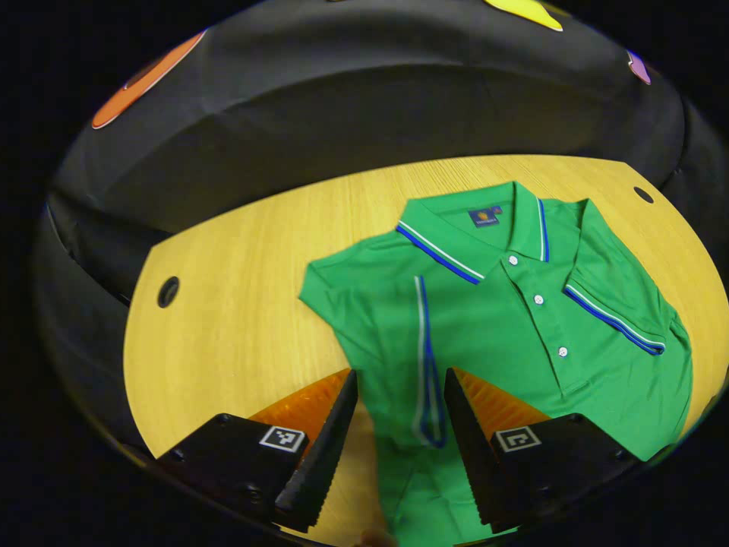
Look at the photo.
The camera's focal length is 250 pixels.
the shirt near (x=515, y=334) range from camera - 152 millimetres
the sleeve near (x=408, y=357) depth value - 166 millimetres
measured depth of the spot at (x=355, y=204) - 292 millimetres
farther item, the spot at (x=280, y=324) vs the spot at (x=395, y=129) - the spot at (x=395, y=129)
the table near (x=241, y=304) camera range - 238 millimetres
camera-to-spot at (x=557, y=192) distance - 236 millimetres
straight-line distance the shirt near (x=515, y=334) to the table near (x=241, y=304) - 262 millimetres
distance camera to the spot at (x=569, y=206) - 209 millimetres
